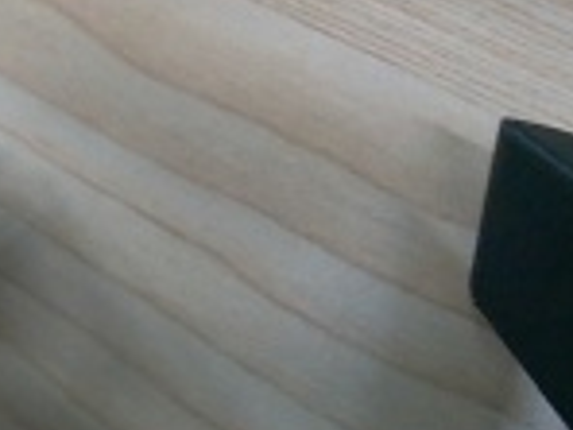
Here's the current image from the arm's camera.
Need the closer of the spot at (323, 44) and the spot at (365, 389) to the camera.
Answer:
the spot at (365, 389)
Need the closer of the spot at (226, 160) and the spot at (528, 280) to the camera.
Answer:
the spot at (528, 280)
Checking: how far is the spot at (470, 342) from my camera right now (metres)?
Answer:
0.110 metres
Roughly how far is the spot at (392, 304) from the spot at (528, 280) in the actual scene (metres)?
Answer:
0.024 metres
